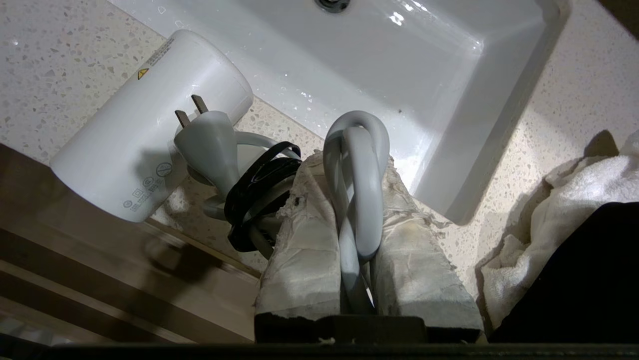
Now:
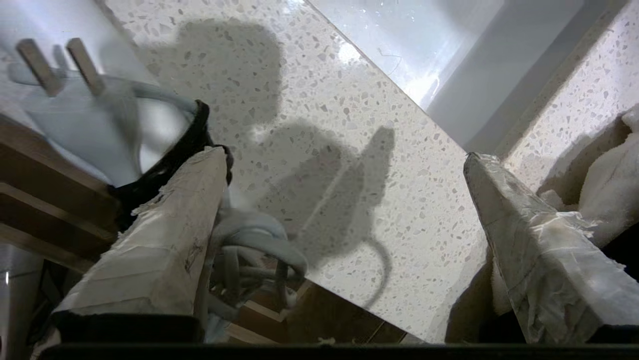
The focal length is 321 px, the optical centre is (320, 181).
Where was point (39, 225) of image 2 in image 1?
[105, 324]
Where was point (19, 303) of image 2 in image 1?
out of view
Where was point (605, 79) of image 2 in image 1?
[525, 157]
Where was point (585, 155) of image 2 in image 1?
[528, 207]
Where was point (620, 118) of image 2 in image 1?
[544, 179]
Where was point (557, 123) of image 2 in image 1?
[501, 189]
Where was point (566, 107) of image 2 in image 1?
[504, 178]
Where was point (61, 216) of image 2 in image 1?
[120, 316]
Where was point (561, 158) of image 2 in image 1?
[512, 211]
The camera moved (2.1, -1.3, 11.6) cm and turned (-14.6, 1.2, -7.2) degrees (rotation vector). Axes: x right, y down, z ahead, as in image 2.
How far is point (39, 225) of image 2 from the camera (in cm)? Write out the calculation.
Same point in image 1: (105, 324)
Lens distortion: small
Corrected for the turn = (105, 324) rotated by (14.6, -1.2, 7.2) degrees = (99, 210)
Shift in x = 99 - 39 = 60 px
Pixels from centre = 99 - 320 = -221 px
Depth = (focal length × move right - pixels from centre × move ahead) / shift = (321 × 2.1 - (-221) × 11.6) / 60 = (674.1 - (-2563.6)) / 60 = 3237.7 / 60 = 54.0 cm
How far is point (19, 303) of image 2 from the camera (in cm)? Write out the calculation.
Same point in image 1: out of view, so can't triangulate
Estimated depth ≈ 73.2 cm
